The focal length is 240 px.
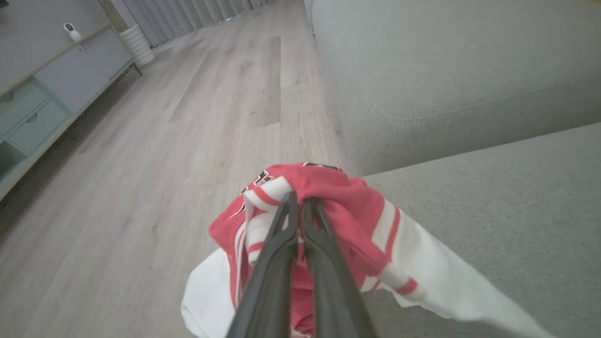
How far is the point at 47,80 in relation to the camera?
149.0 centimetres

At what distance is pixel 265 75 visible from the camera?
1.515m

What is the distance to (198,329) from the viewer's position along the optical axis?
0.733ft

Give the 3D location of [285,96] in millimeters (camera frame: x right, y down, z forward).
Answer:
(-79, -379, 1257)

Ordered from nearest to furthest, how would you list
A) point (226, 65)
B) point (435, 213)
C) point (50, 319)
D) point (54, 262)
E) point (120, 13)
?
point (435, 213) < point (50, 319) < point (54, 262) < point (226, 65) < point (120, 13)

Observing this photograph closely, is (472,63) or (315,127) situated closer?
(472,63)

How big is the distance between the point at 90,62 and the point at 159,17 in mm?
1618

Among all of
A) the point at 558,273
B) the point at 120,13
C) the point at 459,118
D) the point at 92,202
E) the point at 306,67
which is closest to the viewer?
the point at 558,273

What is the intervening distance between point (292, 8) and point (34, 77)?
2.227 m

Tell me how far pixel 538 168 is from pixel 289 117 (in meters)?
0.952

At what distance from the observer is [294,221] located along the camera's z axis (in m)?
0.082

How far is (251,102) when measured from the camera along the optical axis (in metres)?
1.318

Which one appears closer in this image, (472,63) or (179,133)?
(472,63)

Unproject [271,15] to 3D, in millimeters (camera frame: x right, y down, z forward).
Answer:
(-303, -1608, 2534)

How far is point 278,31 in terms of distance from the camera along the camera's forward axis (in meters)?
2.072

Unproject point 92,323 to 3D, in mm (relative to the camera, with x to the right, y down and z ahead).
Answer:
(-642, 475, 678)

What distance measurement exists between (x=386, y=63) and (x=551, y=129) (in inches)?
11.77

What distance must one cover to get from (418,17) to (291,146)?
0.576 m

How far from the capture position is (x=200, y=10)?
3009 mm

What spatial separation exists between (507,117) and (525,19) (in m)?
0.234

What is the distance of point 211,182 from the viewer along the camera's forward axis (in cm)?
96.2

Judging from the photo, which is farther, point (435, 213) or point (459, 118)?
point (459, 118)

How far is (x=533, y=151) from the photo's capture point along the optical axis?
254mm
